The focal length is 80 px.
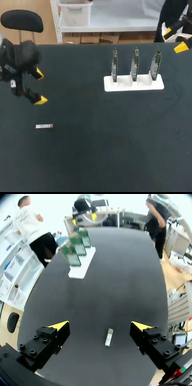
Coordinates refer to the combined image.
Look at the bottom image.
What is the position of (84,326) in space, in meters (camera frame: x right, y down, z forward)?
(-0.040, 0.124, 0.267)

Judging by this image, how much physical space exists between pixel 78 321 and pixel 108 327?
0.11m

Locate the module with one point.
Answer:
[108,336]

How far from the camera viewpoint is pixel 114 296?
30.6 cm

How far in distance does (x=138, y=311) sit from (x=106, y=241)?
479mm

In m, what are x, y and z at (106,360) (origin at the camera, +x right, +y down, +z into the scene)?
(0.030, 0.225, 0.197)

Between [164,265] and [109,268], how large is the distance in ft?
5.46

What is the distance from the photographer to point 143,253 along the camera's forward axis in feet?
1.32

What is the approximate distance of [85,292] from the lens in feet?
1.09

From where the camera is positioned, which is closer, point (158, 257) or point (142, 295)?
point (142, 295)

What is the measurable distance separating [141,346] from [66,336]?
0.09 meters

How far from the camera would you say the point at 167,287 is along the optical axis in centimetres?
102.4

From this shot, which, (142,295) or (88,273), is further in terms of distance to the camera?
(88,273)

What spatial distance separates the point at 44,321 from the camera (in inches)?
11.51

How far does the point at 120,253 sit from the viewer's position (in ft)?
1.38

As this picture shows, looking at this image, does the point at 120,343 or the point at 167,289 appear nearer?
the point at 120,343

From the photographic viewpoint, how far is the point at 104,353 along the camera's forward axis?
21.2 centimetres

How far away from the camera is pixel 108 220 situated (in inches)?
69.28
